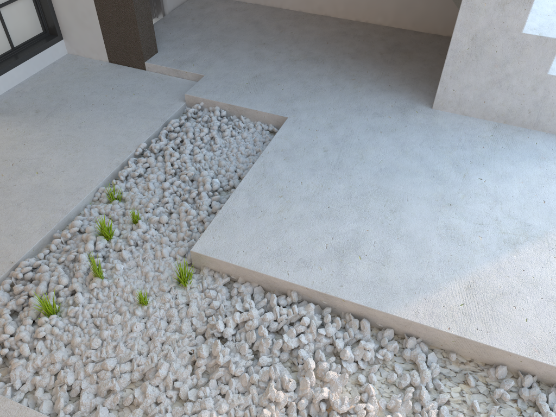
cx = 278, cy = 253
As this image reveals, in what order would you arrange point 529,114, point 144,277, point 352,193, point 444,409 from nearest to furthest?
point 444,409
point 144,277
point 352,193
point 529,114

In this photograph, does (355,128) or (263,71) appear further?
(263,71)

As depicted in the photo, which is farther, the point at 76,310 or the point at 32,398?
the point at 76,310

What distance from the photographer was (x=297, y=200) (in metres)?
2.35

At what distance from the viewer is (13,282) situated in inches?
82.0

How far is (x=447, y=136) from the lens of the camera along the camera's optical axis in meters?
2.76

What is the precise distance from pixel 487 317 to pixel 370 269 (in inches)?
19.5

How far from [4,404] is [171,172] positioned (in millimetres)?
1378

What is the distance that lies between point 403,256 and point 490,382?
2.00ft

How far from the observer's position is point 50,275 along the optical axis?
2.08 meters

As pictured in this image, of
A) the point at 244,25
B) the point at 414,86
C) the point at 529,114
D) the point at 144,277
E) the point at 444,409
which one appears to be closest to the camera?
the point at 444,409

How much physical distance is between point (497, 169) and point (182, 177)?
5.50 feet

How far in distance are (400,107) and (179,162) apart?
55.0 inches

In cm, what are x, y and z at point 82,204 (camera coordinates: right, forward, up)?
(-99, 243, 25)

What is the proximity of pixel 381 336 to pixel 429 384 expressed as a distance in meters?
0.26

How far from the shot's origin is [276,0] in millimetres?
4028

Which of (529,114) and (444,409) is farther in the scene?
(529,114)

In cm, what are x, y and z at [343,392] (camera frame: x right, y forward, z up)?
(24, 178, -52)

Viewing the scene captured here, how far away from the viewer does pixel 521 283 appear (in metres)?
2.01

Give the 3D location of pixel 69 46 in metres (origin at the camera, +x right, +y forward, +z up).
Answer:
(-1.52, 3.49, 1.51)

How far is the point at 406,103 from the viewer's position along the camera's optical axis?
9.84 feet

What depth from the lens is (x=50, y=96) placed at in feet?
10.2

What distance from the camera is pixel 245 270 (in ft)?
6.73
